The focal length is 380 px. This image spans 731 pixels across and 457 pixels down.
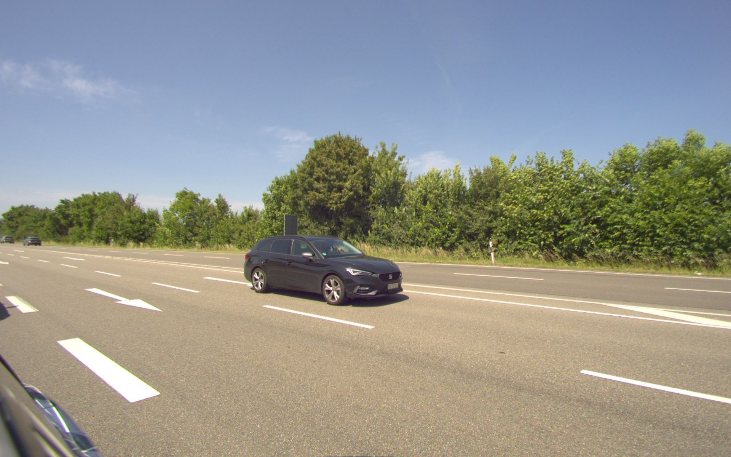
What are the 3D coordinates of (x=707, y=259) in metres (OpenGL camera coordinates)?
(14.14, -1.27, -15.44)

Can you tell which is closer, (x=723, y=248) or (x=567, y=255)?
(x=723, y=248)

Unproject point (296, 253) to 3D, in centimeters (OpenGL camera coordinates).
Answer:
(-174, -68, -1035)

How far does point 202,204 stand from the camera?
152ft

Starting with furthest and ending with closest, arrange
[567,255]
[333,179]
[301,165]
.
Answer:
[301,165], [333,179], [567,255]

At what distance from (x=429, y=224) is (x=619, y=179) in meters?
10.0

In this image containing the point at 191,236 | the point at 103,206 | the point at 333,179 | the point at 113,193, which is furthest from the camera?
the point at 113,193

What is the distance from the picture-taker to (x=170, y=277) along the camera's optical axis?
14.0 metres

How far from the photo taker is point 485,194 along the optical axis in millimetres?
21988

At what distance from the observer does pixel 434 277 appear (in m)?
12.9

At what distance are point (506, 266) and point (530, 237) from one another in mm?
4034

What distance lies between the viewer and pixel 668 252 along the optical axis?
610 inches

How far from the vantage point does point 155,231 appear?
53.1m

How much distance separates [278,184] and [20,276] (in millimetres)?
21892

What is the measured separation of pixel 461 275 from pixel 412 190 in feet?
46.5

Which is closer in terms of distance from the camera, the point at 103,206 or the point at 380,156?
the point at 380,156

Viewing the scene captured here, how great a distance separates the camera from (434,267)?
1677cm

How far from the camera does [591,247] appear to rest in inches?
694

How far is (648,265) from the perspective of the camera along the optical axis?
50.3ft

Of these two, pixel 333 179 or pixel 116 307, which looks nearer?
pixel 116 307

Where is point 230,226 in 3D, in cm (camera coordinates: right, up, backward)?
(-1363, 5, -3993)

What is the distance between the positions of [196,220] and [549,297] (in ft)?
128

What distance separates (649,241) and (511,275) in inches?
297
